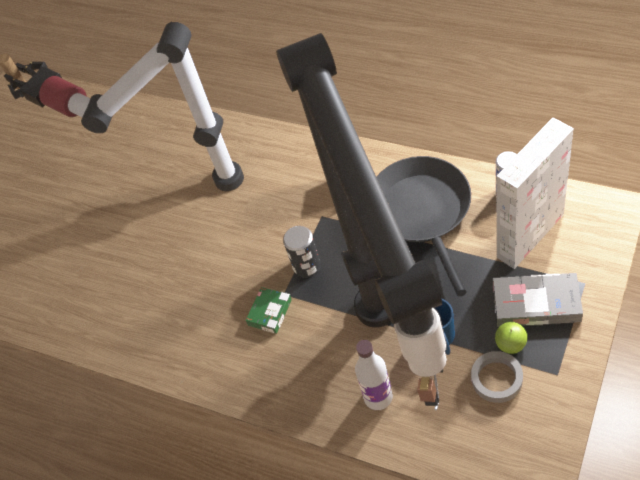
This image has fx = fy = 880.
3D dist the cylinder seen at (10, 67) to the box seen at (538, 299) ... 4ft
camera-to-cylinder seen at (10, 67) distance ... 6ft
